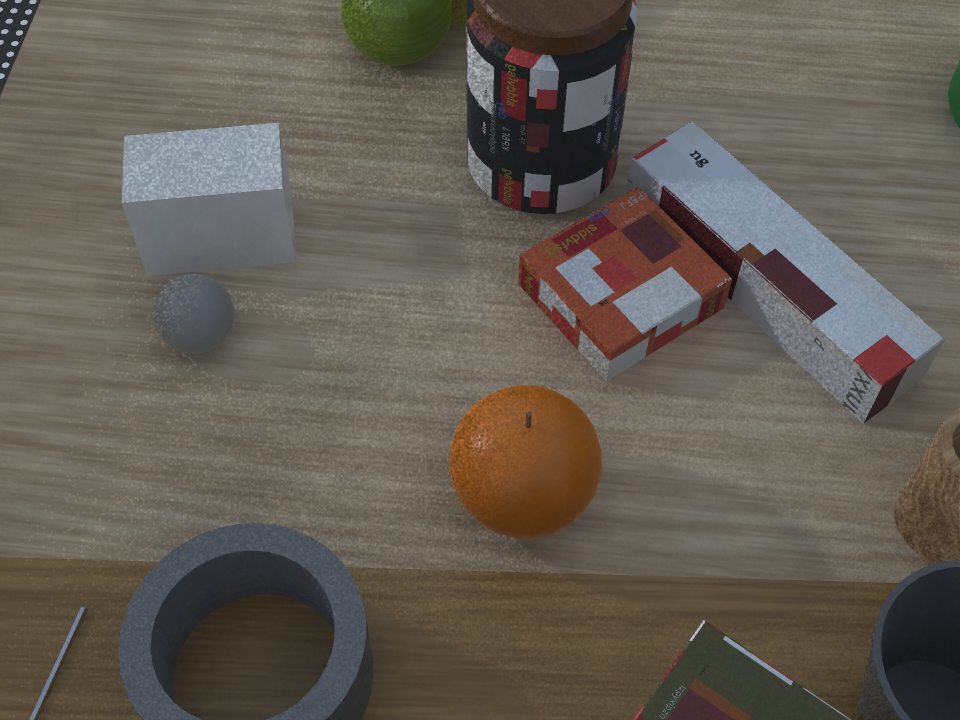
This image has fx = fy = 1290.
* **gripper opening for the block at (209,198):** 8.3 centimetres
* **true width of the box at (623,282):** 8.5 centimetres
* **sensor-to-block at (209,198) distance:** 65.3 centimetres
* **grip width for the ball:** 3.9 centimetres
